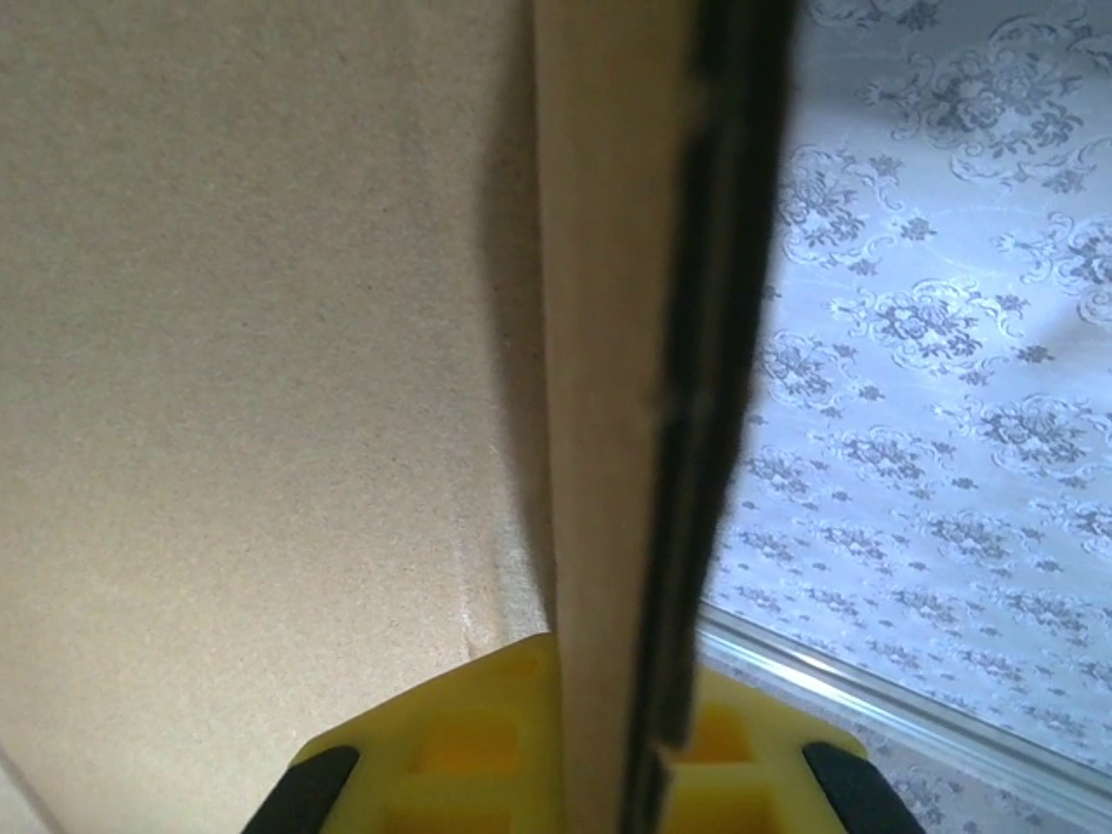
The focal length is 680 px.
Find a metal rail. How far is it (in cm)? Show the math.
Location: (904, 704)
Endpoints: (898, 741), (918, 695)
Span in the image = sqrt((918 - 898)^2 + (741 - 695)^2) = 50 px
Actual span: about 5.1 cm
Depth = focal length * actual span / span in the image = 680 * 5.1 / 50 = 69.4 cm
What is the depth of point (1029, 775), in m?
0.62
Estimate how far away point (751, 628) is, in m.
0.73
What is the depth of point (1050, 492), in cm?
38.1
